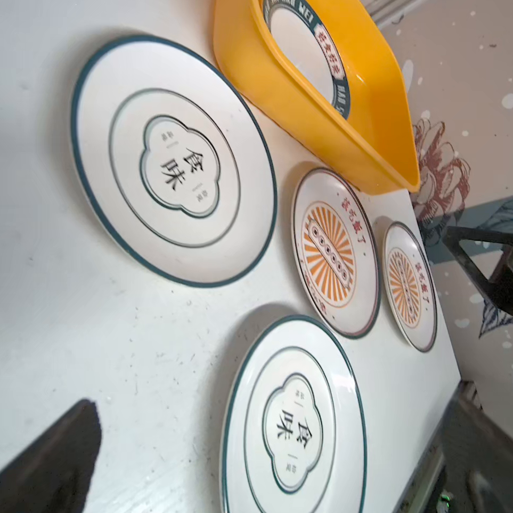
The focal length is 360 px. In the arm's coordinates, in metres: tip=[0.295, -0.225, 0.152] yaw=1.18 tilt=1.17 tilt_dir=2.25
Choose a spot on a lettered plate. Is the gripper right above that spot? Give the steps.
Lettered plate: pixel (170, 149)
Where the gripper would land: (52, 414)
Gap right in the image ≈ 0.040 m
Gap up in the image ≈ 0.167 m
Image right, in the arm's axes = (cos(yaw), sin(yaw)) = (cos(1.18), sin(1.18)) = (0.381, 0.925)
Image up, in the arm's axes = (-sin(yaw), cos(yaw)) = (-0.925, 0.381)
Move = gap right × image right + gap up × image up = 0.040 × (0.381, 0.925) + 0.167 × (-0.925, 0.381) = (-0.139, 0.101) m
Target = tip + move = (0.295, -0.225) + (-0.139, 0.101) = (0.156, -0.124) m
Distance to move = √((-0.139)² + 0.101²) = 0.172 m
Lined up (within 0.02 m)? 0.172 ≥ 0.02, so no
